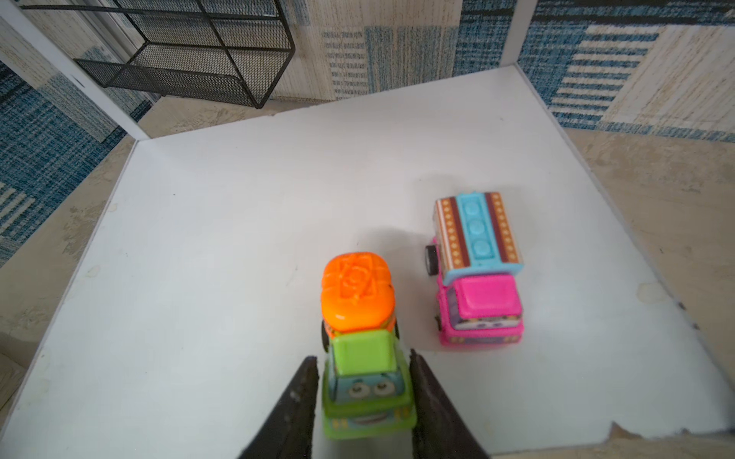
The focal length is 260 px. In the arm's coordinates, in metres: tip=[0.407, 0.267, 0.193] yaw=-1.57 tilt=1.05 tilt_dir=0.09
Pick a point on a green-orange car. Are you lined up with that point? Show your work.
Green-orange car: pixel (364, 337)
Spot straight below the gripper: (360, 373)
Error right in the image ≈ 0.004 m
Error up in the image ≈ 0.007 m
Image right, in the arm's axes = (cos(yaw), sin(yaw)) = (cos(-1.57), sin(-1.57)) = (0.001, -1.000)
Image up, in the arm's axes = (-sin(yaw), cos(yaw)) = (1.000, 0.001)
Move = error right · image right + error up · image up = 0.004 · (0.001, -1.000) + 0.007 · (1.000, 0.001) = (0.007, -0.004) m
New position = tip + move = (0.407, 0.267) + (0.007, -0.004) = (0.414, 0.263) m
Length of the move = √(0.007² + (-0.004)²) = 0.008 m
Lined up (within 0.02 m)? 0.008 < 0.02, so yes
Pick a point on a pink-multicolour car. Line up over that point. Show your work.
Pink-multicolour car: pixel (475, 274)
Spot straight below the gripper: (360, 373)
Error right in the image ≈ 0.042 m
Error up in the image ≈ 0.025 m
Image right, in the arm's axes = (cos(yaw), sin(yaw)) = (cos(-1.57), sin(-1.57)) = (0.001, -1.000)
Image up, in the arm's axes = (-sin(yaw), cos(yaw)) = (1.000, 0.001)
Move = error right · image right + error up · image up = 0.042 · (0.001, -1.000) + 0.025 · (1.000, 0.001) = (0.025, -0.042) m
New position = tip + move = (0.407, 0.267) + (0.025, -0.042) = (0.432, 0.225) m
Length of the move = √(0.025² + (-0.042)²) = 0.049 m
Lined up before the move (within 0.02 m)? 0.049 ≥ 0.02, so no
